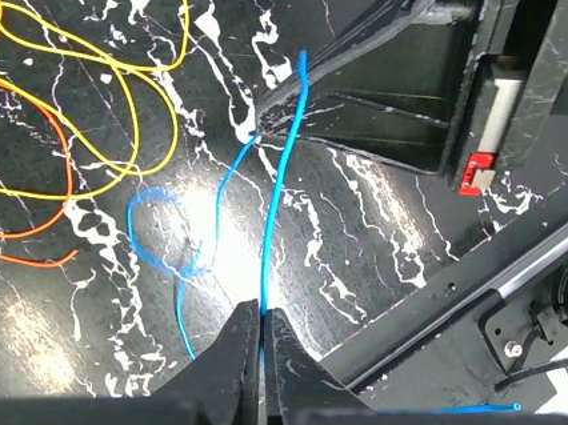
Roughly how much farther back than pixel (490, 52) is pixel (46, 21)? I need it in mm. 174
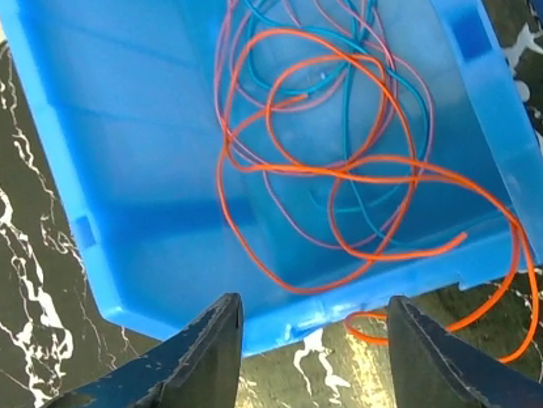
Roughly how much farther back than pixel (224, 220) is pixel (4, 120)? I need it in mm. 118
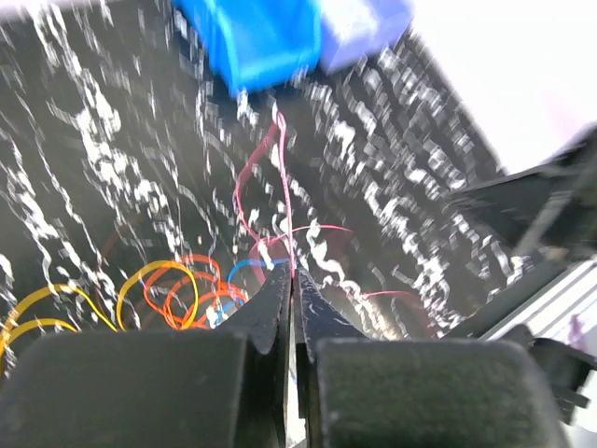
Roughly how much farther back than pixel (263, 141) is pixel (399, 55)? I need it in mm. 115
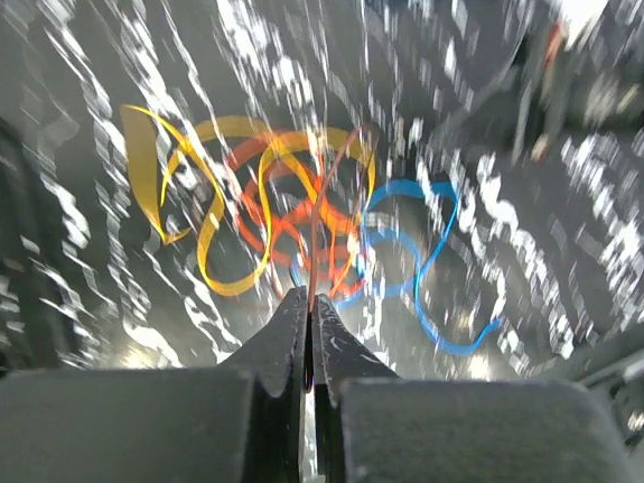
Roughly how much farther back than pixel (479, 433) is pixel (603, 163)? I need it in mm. 485
